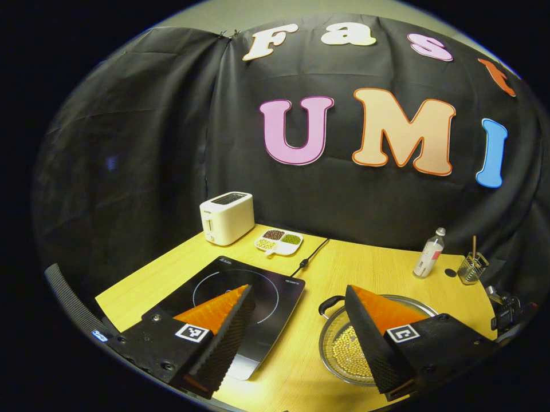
Quick one: depth of pixel (335, 164)? 57.0 cm
depth of pixel (312, 326) 31.3 cm
How far away does pixel (393, 289) sit from the point where this was shot? 38.0 cm
Depth-wise, pixel (436, 292) or pixel (337, 206): which comes first? Pixel (436, 292)
At what distance from the camera does pixel (359, 266) appear? 50.5 cm
Give the depth of pixel (413, 172) relative to the camera. 44.0 cm
